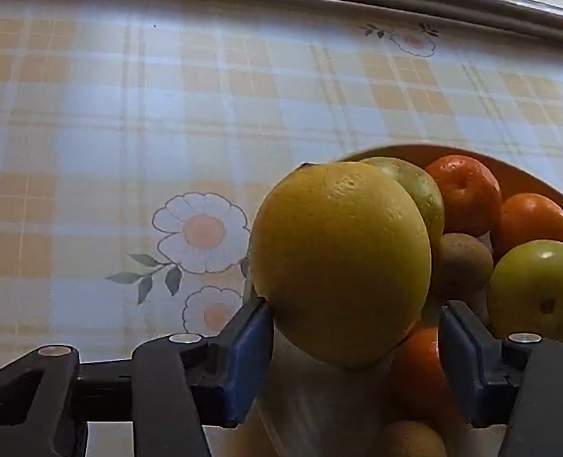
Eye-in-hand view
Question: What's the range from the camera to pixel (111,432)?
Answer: 18.0 centimetres

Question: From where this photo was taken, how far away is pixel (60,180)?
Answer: 23.3 centimetres

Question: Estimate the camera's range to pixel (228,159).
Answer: 26.5 centimetres

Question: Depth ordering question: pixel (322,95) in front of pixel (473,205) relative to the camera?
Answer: no

